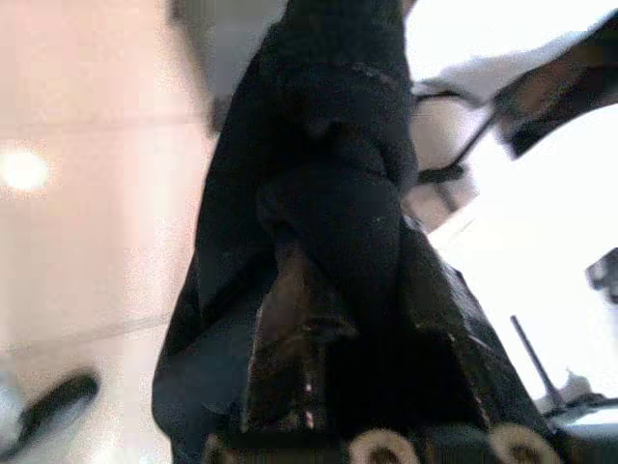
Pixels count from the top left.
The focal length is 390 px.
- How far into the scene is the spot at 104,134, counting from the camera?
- 915 mm.
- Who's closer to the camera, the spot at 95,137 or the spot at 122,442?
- The spot at 122,442.
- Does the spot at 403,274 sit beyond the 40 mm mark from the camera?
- Yes.
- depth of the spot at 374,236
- 65 mm.
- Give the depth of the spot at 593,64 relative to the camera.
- 915 mm.
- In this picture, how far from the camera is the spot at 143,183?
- 879 mm.
